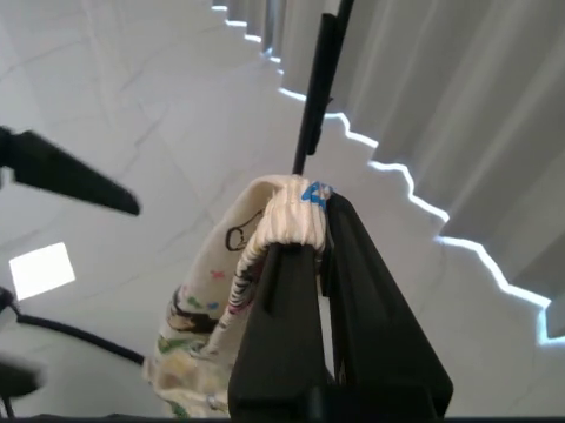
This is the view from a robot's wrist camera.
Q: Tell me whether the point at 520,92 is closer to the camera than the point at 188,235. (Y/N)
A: Y.
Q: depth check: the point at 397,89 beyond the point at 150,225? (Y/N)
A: Y.
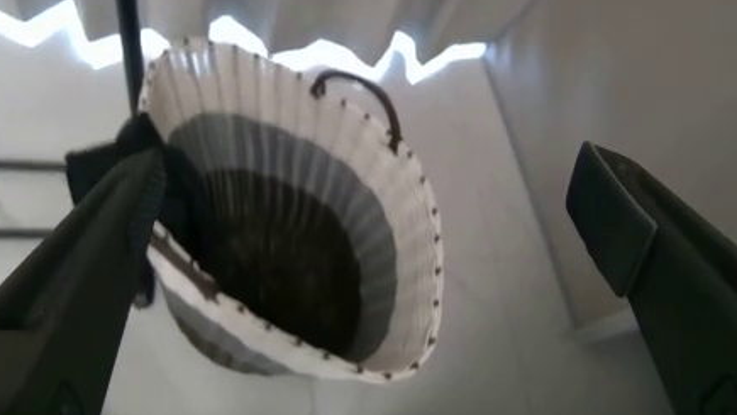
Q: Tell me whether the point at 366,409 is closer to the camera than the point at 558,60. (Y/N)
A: Y.
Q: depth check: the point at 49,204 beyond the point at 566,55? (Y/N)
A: N.
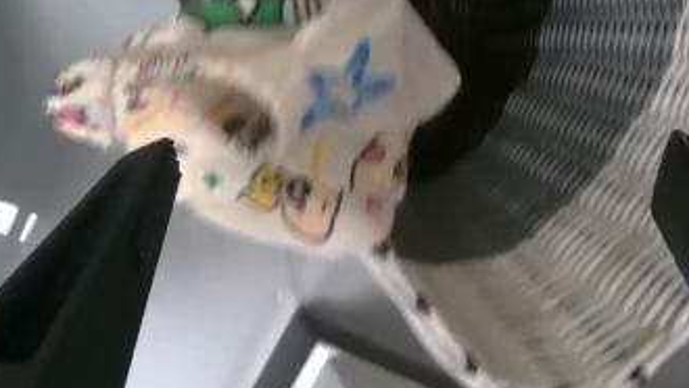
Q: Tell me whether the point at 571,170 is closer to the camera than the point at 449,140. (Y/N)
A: Y.
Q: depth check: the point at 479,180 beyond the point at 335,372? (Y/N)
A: N.
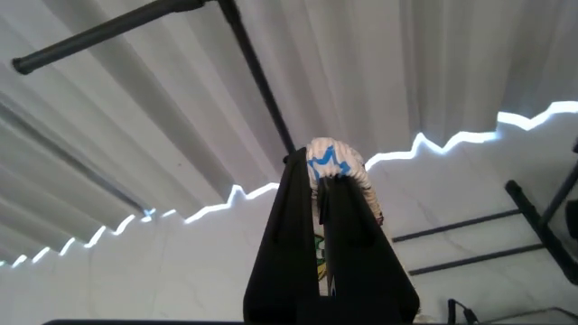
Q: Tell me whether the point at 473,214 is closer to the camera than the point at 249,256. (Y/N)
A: Y.
